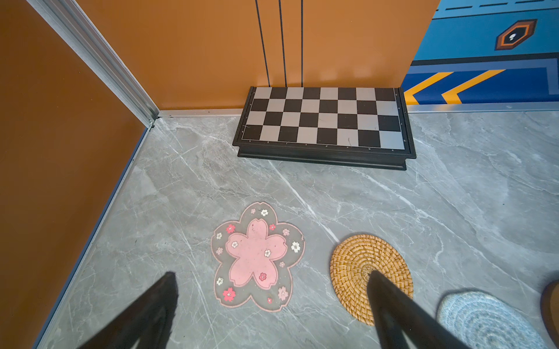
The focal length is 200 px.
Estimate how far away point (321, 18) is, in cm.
32.6
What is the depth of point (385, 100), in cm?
37.9
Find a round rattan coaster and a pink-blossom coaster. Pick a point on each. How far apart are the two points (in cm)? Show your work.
Round rattan coaster: at (364, 253), depth ~ 28.8 cm
Pink-blossom coaster: at (257, 245), depth ~ 31.8 cm
Offset in the image plane ~ 16.0 cm
Depth offset = 31.8 - 28.8 = 3.0 cm
Straight-line distance = sqrt(offset in the image plane**2 + depth offset**2) = sqrt(16.0**2 + 3.0**2) = 16.3 cm
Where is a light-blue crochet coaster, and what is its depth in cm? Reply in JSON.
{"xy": [482, 321], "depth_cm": 23.9}
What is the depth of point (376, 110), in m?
0.369
